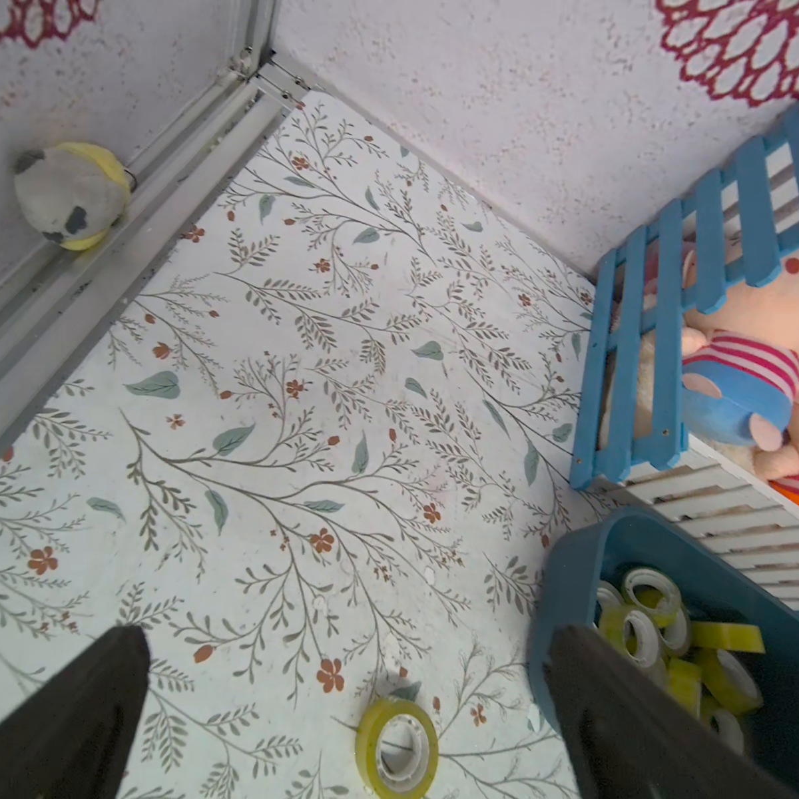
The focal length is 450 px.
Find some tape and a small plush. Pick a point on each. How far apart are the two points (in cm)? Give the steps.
Tape: at (398, 750), depth: about 27.8 cm
Small plush: at (74, 184), depth: about 30.0 cm
Difference in the image plane: about 40.1 cm
Depth difference = 30.0 - 27.8 = 2.2 cm
Distance = sqrt(difference in the image plane^2 + depth difference^2) = sqrt(40.1^2 + 2.2^2) = 40.2 cm
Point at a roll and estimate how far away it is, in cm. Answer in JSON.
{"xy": [660, 600], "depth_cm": 37.0}
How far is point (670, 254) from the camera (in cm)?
42.9
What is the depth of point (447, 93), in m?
0.463
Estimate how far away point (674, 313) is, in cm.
39.1
